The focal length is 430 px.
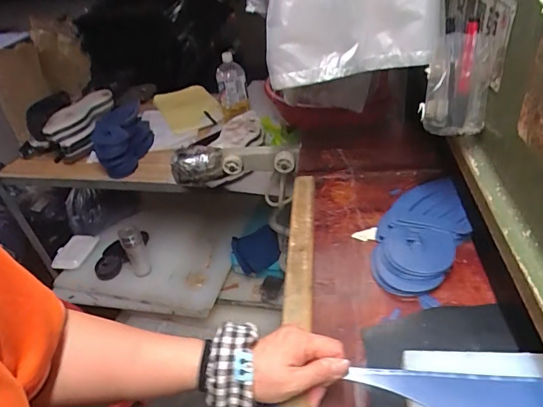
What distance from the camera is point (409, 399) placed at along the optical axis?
0.385 meters

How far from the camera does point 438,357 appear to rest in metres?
0.427

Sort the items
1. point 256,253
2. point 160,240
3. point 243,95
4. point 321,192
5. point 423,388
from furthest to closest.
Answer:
point 160,240, point 256,253, point 243,95, point 321,192, point 423,388

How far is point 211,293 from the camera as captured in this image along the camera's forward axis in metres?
1.461

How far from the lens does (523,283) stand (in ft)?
1.336

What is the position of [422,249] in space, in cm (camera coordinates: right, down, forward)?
(20.3, 6.2, 57.1)

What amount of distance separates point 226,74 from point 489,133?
0.858 m

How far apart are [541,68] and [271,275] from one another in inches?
46.14

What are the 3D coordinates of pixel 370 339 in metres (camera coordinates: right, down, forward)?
(0.114, 0.156, 0.488)

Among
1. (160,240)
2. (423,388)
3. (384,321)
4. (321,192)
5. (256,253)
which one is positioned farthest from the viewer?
(160,240)

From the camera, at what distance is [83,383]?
0.378 metres

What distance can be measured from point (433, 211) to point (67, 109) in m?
1.200

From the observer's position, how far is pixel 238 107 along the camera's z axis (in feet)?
4.404

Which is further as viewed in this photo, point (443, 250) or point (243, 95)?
point (243, 95)

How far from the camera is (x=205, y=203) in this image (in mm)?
1603

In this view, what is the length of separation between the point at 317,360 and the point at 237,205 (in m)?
1.164

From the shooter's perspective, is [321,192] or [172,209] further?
[172,209]

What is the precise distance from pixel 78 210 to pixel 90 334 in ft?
4.616

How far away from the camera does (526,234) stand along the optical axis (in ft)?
1.438

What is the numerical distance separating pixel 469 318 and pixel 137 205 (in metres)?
1.386

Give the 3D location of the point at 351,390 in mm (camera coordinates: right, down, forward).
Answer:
(81, 191, 433)

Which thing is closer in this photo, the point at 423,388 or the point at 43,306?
the point at 43,306

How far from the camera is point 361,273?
1.829ft
